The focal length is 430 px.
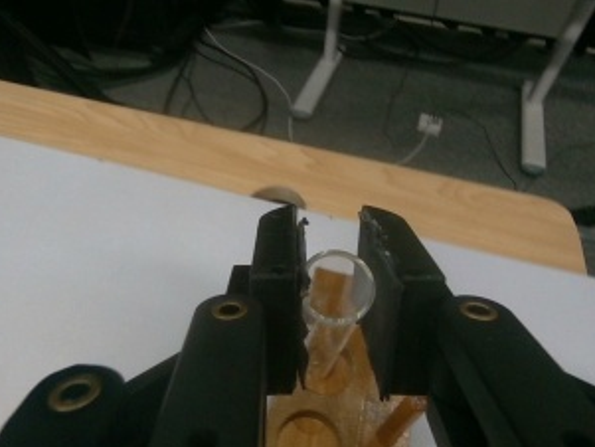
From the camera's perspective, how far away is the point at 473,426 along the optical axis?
0.217 feet

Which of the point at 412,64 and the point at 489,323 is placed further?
the point at 412,64

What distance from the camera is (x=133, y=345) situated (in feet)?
0.843

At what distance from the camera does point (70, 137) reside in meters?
0.404

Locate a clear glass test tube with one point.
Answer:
[337,299]

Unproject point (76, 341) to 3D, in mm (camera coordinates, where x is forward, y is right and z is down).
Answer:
(256, -135, 72)

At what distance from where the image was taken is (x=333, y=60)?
161.9cm

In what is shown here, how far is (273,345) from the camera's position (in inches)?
3.08

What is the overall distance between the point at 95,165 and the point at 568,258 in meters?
0.392

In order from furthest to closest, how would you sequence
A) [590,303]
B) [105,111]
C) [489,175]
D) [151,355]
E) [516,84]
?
[516,84], [489,175], [105,111], [590,303], [151,355]

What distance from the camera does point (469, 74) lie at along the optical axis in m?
1.685

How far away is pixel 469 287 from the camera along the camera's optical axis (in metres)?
0.299

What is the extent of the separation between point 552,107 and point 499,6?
0.439 metres

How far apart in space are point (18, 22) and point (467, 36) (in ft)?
5.566

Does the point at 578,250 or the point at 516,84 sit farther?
the point at 516,84

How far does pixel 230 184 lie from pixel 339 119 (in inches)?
45.04

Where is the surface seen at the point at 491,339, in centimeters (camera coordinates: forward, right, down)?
(6.4, 2.9, 1.7)

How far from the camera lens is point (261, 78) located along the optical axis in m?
1.589
